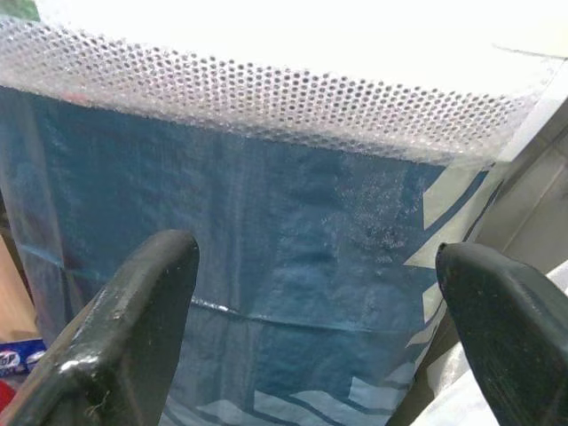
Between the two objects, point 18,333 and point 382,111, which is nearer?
point 382,111

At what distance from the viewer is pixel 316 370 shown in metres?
0.426

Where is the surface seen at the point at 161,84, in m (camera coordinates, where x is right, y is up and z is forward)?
(-0.100, 0.105, 0.287)

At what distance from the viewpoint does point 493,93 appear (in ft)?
0.931

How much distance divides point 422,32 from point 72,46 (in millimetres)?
262

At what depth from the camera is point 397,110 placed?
0.289 meters

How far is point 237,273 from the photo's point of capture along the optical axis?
377mm

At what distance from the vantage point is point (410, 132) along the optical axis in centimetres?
30.5

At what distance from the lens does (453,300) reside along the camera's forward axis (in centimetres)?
9.2

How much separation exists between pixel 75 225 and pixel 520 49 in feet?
1.388

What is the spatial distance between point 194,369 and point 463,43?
0.426 metres

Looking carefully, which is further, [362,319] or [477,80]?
[362,319]

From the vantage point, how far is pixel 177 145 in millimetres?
326

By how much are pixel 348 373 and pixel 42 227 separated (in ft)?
1.255

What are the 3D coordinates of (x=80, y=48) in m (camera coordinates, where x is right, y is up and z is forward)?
(-0.160, 0.130, 0.277)

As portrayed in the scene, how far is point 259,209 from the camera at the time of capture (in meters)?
0.347
